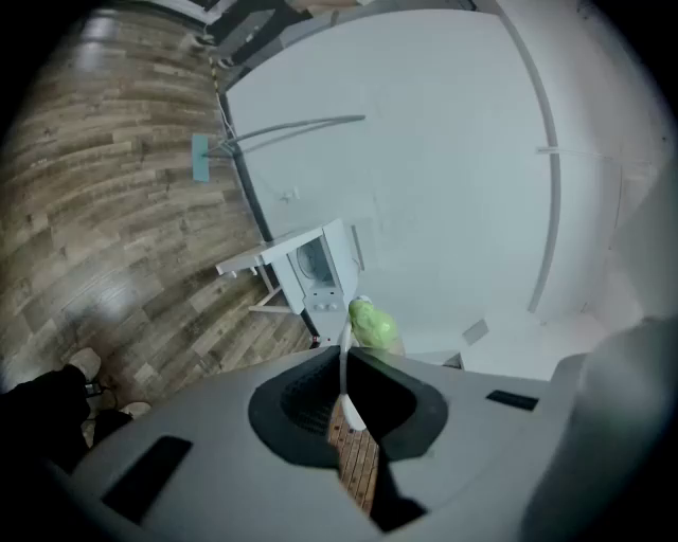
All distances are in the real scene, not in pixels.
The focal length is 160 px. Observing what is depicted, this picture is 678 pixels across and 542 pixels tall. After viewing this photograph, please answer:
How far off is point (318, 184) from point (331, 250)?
46.5 cm

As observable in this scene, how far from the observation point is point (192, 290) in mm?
650

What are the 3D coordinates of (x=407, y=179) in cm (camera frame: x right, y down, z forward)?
(35.6, -48.1, 74.6)

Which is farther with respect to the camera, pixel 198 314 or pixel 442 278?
pixel 442 278

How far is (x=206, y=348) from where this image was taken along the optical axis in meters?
0.657

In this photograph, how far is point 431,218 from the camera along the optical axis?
80.6 cm

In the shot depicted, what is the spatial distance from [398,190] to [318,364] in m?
0.918

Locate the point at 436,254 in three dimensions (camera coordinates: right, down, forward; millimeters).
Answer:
(592, -94, 891)

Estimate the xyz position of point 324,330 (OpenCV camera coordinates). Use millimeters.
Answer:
(-154, 604, 1517)

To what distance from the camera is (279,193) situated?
37.70 inches

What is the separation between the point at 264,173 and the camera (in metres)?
0.915

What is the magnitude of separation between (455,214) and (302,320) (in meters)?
1.494

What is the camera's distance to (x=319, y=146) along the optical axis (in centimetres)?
76.8

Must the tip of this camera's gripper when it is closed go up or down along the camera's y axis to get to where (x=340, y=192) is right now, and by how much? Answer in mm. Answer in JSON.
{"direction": "up", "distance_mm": 503}

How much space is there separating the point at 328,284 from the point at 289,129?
37.38 inches

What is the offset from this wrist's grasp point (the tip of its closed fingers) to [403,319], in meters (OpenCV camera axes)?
(0.490, 0.339, 1.081)

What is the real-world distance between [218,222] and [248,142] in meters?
0.593

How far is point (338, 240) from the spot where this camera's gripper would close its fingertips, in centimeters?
71.4

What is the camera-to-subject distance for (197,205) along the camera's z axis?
691 millimetres

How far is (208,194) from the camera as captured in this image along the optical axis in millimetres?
750

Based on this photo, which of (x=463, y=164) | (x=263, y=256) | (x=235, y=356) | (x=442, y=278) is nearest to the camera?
(x=263, y=256)

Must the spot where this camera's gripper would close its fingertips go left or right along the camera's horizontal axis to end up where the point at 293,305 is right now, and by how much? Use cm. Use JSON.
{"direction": "left", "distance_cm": 24.5}

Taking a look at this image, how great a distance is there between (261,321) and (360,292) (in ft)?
2.483

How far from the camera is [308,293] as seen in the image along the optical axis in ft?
2.795

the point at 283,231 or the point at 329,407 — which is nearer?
the point at 329,407

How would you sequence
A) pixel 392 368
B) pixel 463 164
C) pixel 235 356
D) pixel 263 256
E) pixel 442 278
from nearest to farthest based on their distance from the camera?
pixel 392 368, pixel 263 256, pixel 463 164, pixel 235 356, pixel 442 278
